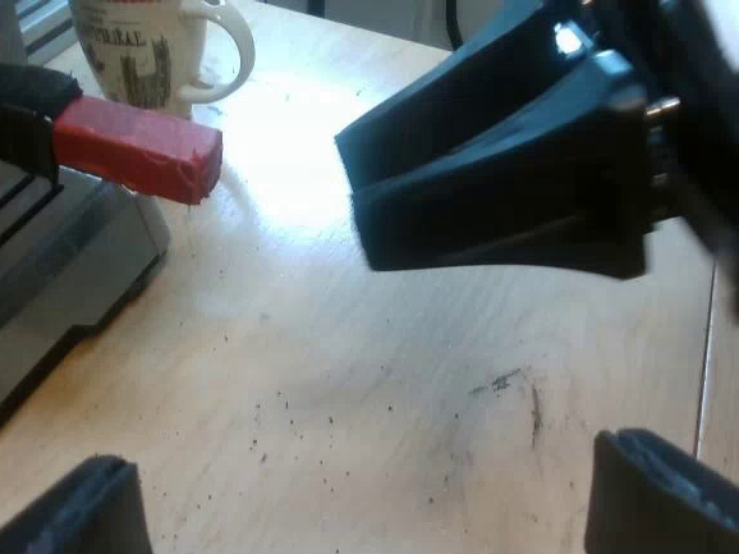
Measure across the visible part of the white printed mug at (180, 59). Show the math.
Actual size ≈ 9.3 cm
Edges: (87, 59), (253, 59)
Size in the image = 253 - 87 = 166 px
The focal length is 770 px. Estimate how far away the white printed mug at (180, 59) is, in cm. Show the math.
Distance from the camera = focal length * actual size / size in the image = 770 * 9.3 / 166 = 43.1 cm
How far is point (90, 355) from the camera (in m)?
0.36
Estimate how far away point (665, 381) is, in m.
0.37
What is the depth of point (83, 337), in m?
0.37
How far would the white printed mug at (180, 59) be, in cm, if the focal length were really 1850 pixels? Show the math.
Distance from the camera = focal length * actual size / size in the image = 1850 * 9.3 / 166 = 103.6 cm
